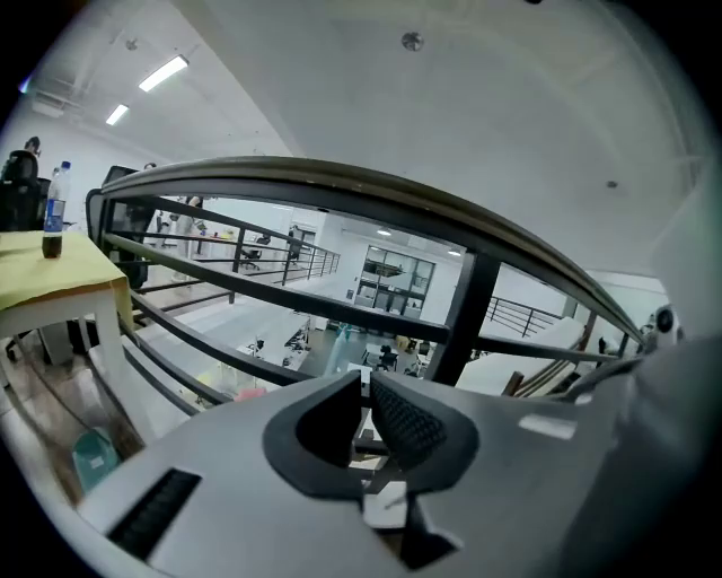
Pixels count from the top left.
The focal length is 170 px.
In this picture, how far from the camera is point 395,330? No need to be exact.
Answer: 0.29 metres.
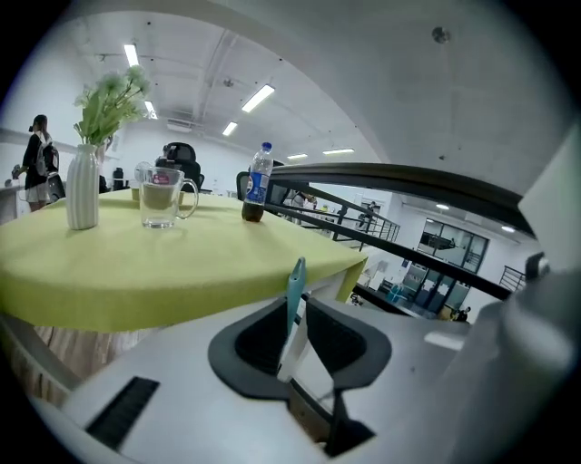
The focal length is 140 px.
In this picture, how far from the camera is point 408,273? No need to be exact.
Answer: 5.53 metres.
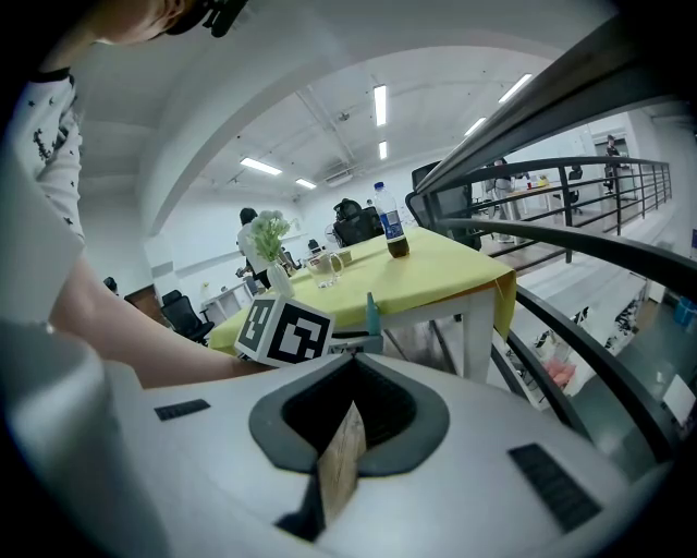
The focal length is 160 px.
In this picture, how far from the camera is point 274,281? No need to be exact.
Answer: 0.47 metres.
